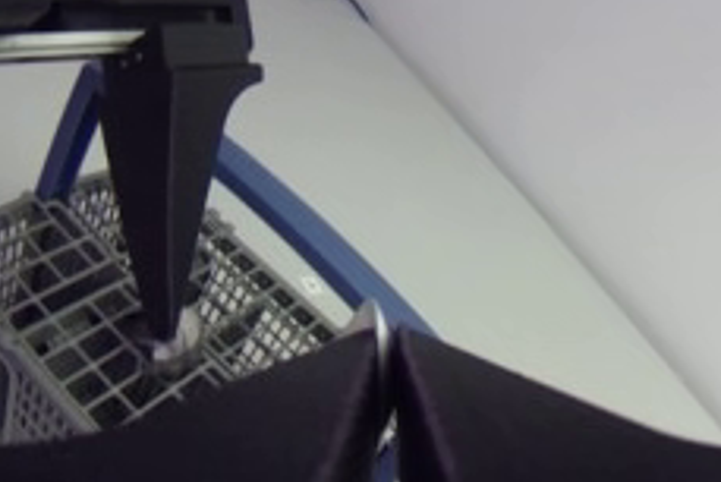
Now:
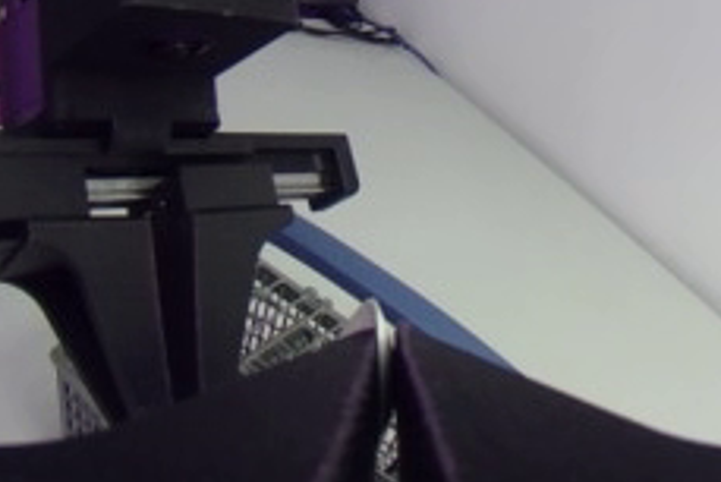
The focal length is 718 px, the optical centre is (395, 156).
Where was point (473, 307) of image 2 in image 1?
[372, 255]
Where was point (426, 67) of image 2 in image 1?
[358, 14]
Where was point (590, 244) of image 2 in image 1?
[496, 210]
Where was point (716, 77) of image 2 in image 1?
[647, 65]
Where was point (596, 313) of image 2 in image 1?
[494, 279]
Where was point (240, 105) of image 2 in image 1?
hidden
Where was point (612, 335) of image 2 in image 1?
[507, 303]
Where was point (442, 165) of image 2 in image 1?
[359, 110]
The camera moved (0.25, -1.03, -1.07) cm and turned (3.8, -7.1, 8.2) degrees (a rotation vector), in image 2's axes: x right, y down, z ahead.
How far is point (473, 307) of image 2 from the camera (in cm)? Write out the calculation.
In image 1: (372, 255)
Lens distortion: small
With the camera's turn undone = (372, 255) rotated by (-3.8, 7.1, -8.2) degrees = (479, 300)
Shift in y = 300 - 307 = -7 px, too small to triangulate
Depth by eye: about 63.9 cm
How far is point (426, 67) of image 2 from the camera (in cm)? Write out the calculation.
In image 1: (358, 14)
Lens distortion: small
With the camera's turn undone = (358, 14) rotated by (-3.8, 7.1, -8.2) degrees = (430, 63)
Shift in x = 430 - 426 = 4 px, too small to triangulate
Depth by eye: about 112.2 cm
